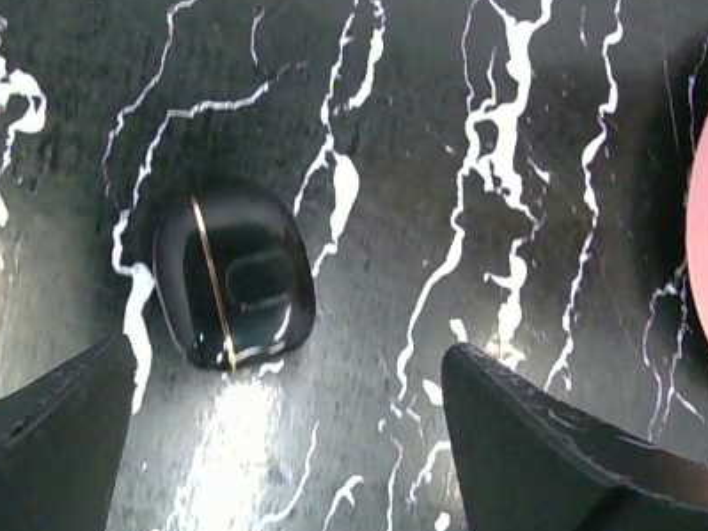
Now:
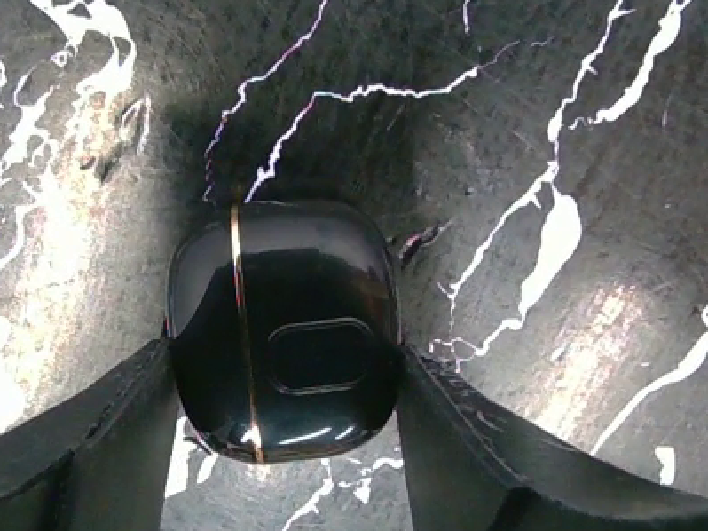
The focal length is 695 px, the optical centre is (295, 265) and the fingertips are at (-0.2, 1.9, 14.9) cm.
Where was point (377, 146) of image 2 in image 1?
[214, 142]
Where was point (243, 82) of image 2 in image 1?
[120, 112]
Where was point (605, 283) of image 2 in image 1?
[383, 210]
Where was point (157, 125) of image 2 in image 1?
[66, 148]
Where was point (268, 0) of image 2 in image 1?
[128, 59]
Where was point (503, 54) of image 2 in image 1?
[282, 73]
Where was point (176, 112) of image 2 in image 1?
[78, 138]
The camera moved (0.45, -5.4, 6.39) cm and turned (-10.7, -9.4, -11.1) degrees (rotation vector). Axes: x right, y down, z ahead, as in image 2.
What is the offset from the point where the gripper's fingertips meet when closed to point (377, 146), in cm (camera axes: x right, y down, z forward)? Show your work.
Match in image 1: (214, 142)
Lens distortion: small
With the camera's turn undone = (214, 142) rotated by (10.7, 9.4, 11.1) degrees = (366, 0)
Shift in y = 0 − 146 = -146 px
Pixels from centre = 0 − 265 = -265 px
Depth = (focal length × move down − pixels from centre × move ahead) / shift = (695 × (-5.4) − (-265) × 6.39) / (-146) = (-3753 − (-1693.35)) / (-146) = -2059.65 / (-146) = 14.1 cm
Right of the camera = (x − centre x) × depth / focal length = (377 − 295) × 14.1 / 695 = 1.7 cm
Down from the camera = (y − centre y) × depth / focal length = (146 − 265) × 14.1 / 695 = -2.4 cm
From the fingertips = (right, down, depth) − fingertips = (1.7, -2.4, 14.1) − (-0.2, 1.9, 14.9) = (1.9, -4.3, -0.8) cm
Would the fingertips close on that exact spot? no
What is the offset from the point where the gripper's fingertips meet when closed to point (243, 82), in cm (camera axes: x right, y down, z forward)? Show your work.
Match in image 1: (120, 112)
Lens distortion: small
With the camera's turn undone = (120, 112) rotated by (10.7, 9.4, 11.1) degrees = (276, -47)
Shift in y = -47 − 82 = -129 px
Pixels from centre = -47 − 265 = -312 px
Depth = (focal length × move down − pixels from centre × move ahead) / shift = (695 × (-5.4) − (-312) × 6.39) / (-129) = (-3753 − (-1993.68)) / (-129) = -1759.32 / (-129) = 13.6 cm
Right of the camera = (x − centre x) × depth / focal length = (243 − 295) × 13.6 / 695 = -1.0 cm
Down from the camera = (y − centre y) × depth / focal length = (82 − 265) × 13.6 / 695 = -3.6 cm
From the fingertips = (right, down, depth) − fingertips = (-1.0, -3.6, 13.6) − (-0.2, 1.9, 14.9) = (-0.8, -5.5, -1.3) cm
Would the fingertips close on that exact spot? no
